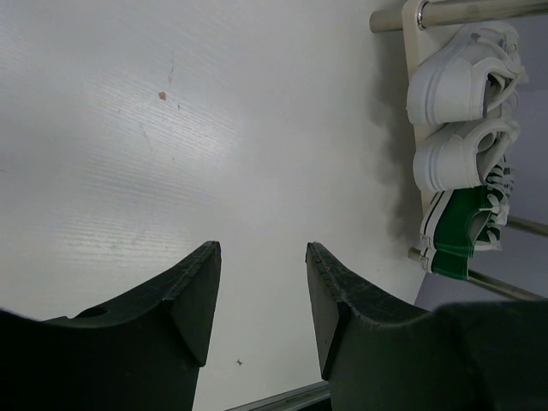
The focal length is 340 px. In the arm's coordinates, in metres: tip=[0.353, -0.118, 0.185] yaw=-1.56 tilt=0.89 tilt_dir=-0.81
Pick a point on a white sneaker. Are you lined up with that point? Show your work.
White sneaker: at (449, 92)
Going straight down, the gripper lands at: (127, 181)
Gap right in the picture ~ 0.316 m
Gap up in the picture ~ 0.068 m
Picture right, in the arm's axes = (cos(yaw), sin(yaw)) = (cos(-1.56), sin(-1.56)) = (0.011, -1.000)
Picture up, in the arm's axes = (-sin(yaw), cos(yaw)) = (1.000, 0.011)
Move = gap right * picture right + gap up * picture up = 0.316 * (0.011, -1.000) + 0.068 * (1.000, 0.011) = (0.071, -0.315) m
Target = tip + move = (0.353, -0.118) + (0.071, -0.315) = (0.424, -0.433) m
Length of the move = sqrt(0.071**2 + (-0.315)**2) = 0.323 m
Lined up (within 0.02 m)? 0.323 >= 0.02, so no
